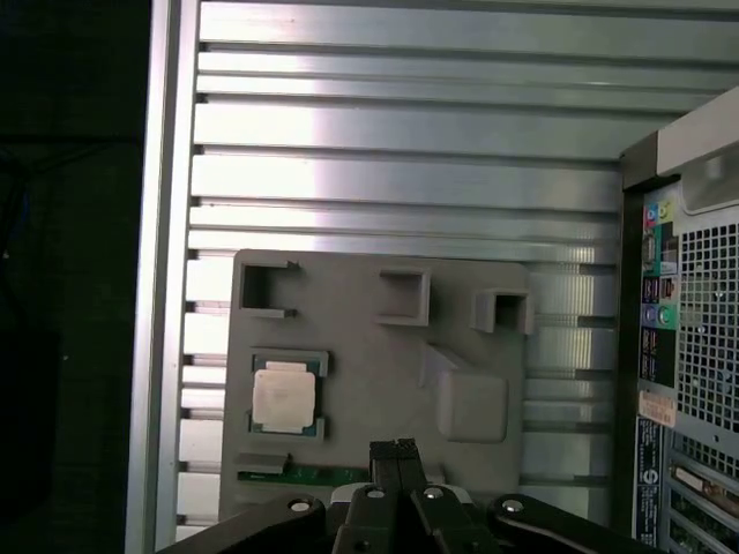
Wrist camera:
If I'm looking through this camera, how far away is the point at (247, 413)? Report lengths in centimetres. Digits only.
32.8

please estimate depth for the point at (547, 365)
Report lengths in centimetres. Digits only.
34.3

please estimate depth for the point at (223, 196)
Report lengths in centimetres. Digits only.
34.8

